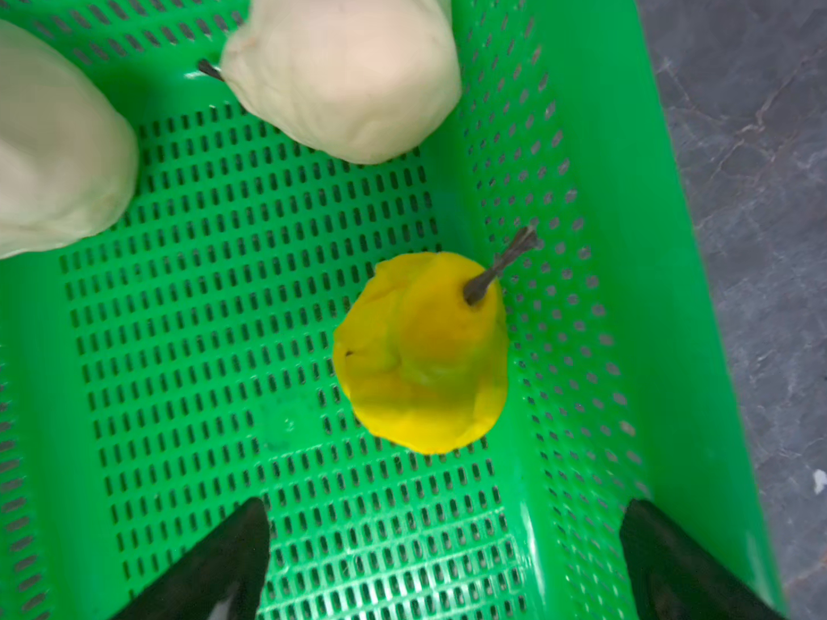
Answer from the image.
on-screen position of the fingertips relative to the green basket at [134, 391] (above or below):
below
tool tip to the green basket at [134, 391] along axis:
3 inches
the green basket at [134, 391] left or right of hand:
left
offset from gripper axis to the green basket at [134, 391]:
left by 6 inches, down by 1 inch
